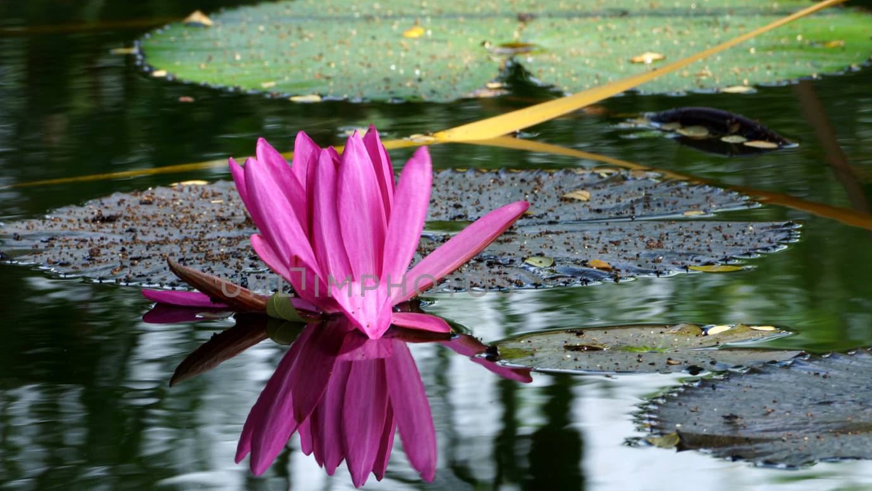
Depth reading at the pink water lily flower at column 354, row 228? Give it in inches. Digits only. 29.8
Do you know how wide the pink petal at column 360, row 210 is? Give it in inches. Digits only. 0.7
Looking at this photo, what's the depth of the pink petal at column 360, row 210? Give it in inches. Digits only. 29.7
